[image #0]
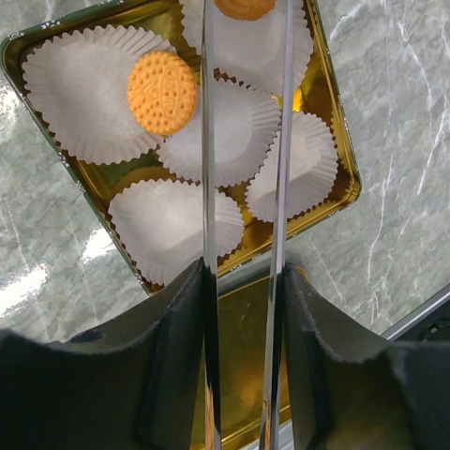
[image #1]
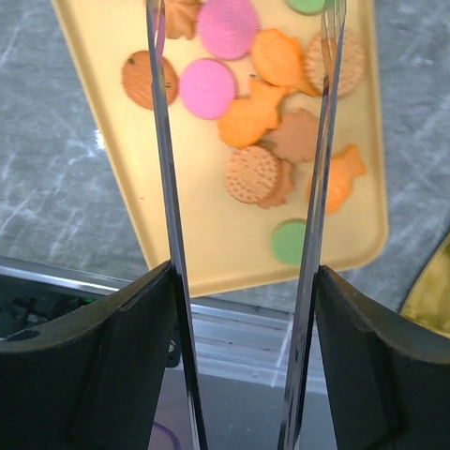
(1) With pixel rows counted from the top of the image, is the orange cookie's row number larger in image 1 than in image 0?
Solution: yes
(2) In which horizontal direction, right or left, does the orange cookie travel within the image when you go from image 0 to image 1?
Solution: right
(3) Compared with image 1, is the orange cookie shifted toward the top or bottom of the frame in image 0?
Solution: top
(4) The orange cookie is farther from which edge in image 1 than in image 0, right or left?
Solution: left
